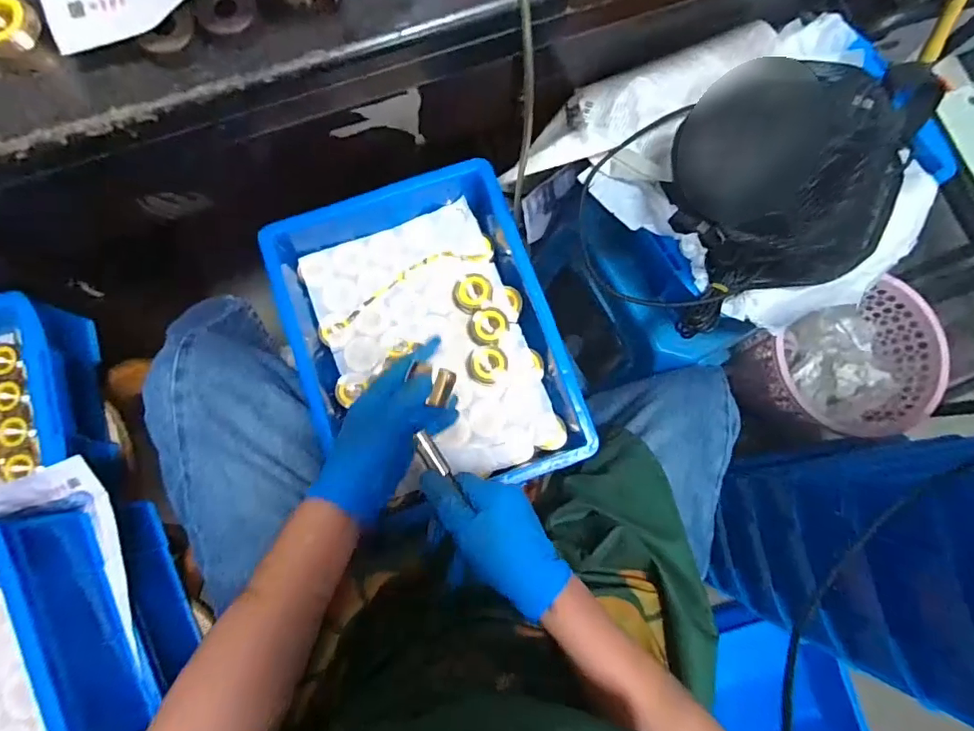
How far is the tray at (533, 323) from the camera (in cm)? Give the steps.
Endpoints: (416, 176), (515, 482)
Physical size ≈ 34.9 cm
Size in the image = sqrt((515 - 416)^2 + (482 - 176)^2) = 322 px
Focal length ≈ 510 px
Distance = focal length * physical size / size in the image = 510 * 34.9 / 322 = 55.3 cm
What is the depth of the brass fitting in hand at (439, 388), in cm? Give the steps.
Endpoints: (449, 370), (435, 407)
Physical size ≈ 3.3 cm
Size in the image = sqrt((449 - 435)^2 + (407 - 370)^2) = 40 px
Distance = focal length * physical size / size in the image = 510 * 3.3 / 40 = 42.1 cm
